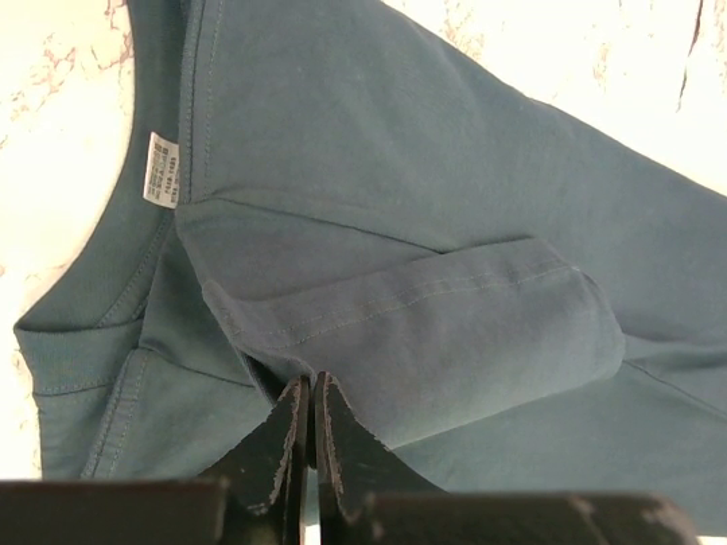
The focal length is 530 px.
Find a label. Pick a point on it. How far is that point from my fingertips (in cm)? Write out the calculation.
Where the fingertips would meet: at (311, 391), depth ≈ 14.9 cm
Label: at (162, 171), depth ≈ 21.4 cm
Ahead = object depth − fingertip depth = 21.4 − 14.9 = 6.5 cm
Right of the fingertips ≈ -6.2 cm
Down from the fingertips ≈ -8.1 cm
Straight-line distance = √(ahead² + right² + down²) = √(6.5² + (-6.2)² + (-8.1)²) = 12.1 cm
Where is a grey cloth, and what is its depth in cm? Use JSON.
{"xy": [397, 225], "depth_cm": 25.3}
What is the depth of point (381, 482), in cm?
7.8
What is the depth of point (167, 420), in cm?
21.4
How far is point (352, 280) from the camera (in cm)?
24.3
